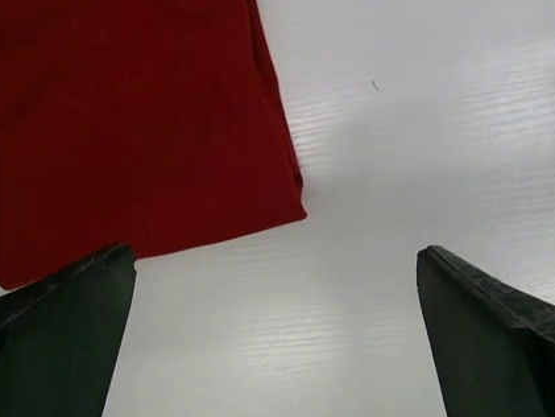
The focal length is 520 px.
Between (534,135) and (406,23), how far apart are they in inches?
4.10

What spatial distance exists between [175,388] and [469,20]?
30.5 cm

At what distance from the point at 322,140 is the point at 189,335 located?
0.517 feet

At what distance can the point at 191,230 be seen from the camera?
0.318 m

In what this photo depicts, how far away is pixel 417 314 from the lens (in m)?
0.330

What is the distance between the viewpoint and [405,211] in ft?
1.062

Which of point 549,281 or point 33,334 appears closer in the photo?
point 33,334

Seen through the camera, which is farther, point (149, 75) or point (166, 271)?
point (166, 271)

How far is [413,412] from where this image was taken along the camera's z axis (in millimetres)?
337

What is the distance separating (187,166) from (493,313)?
0.241 m

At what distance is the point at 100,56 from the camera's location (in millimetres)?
300

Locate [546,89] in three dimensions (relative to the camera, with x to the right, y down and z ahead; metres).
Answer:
(0.163, -0.072, 0.305)

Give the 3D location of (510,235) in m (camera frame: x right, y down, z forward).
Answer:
(0.146, 0.017, 0.317)

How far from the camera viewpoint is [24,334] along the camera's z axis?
93 mm

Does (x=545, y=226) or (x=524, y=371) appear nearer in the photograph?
(x=524, y=371)

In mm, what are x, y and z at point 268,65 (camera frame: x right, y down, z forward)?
(-6, -89, 321)

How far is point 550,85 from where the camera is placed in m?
0.304

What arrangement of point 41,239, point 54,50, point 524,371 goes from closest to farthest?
point 524,371, point 54,50, point 41,239

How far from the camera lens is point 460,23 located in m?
0.307

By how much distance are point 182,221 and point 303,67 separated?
4.77 inches

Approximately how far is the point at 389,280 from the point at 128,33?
21.8cm

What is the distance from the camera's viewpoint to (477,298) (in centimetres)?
10.1

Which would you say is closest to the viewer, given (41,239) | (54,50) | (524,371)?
(524,371)
